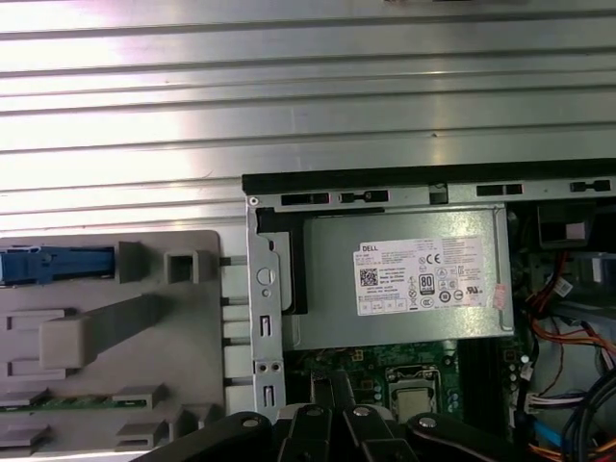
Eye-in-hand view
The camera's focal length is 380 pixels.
The camera depth at pixel (530, 146) is 0.390m.
From where the picture was taken, pixel (438, 295) is about 0.223m away.
From the viewpoint of this photo, pixel (558, 437) is 0.316m away.
The 3D distance between pixel (386, 406) and pixel (112, 419) comes to 0.262m.
Pixel (447, 199) has a depth from the camera of 0.216m.
The distance from the camera to pixel (112, 419) is 0.362m.
